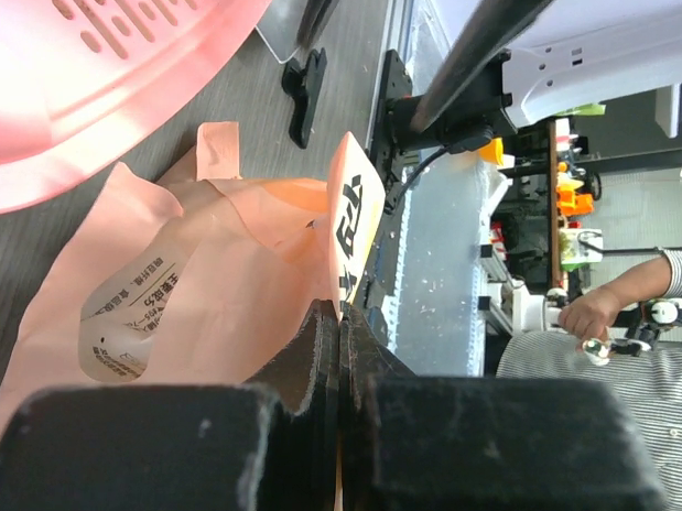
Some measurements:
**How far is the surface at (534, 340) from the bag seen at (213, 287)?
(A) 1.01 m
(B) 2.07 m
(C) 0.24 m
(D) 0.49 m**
(A)

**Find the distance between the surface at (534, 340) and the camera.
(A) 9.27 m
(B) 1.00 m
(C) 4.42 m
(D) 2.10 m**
(B)

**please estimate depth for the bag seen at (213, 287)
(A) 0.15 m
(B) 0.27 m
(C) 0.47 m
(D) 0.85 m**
(A)

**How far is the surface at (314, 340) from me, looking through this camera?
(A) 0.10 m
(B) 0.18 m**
(A)

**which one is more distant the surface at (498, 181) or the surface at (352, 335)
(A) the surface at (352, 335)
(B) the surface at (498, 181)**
(B)

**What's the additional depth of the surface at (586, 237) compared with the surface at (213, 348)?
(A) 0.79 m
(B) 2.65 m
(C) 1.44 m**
(B)

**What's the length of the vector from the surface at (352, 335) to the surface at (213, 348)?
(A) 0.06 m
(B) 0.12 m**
(A)

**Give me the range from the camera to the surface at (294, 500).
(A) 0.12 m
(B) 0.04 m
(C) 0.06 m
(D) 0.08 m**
(C)

